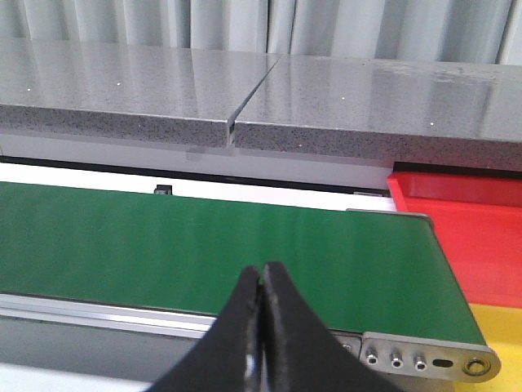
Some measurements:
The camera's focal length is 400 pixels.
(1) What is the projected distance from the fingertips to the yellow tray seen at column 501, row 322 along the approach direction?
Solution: 16.3 cm.
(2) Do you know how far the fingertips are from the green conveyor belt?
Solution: 20.3 cm, roughly.
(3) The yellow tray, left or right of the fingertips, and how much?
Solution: Around 19.2 cm right.
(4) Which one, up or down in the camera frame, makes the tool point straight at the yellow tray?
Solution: That's a move down.
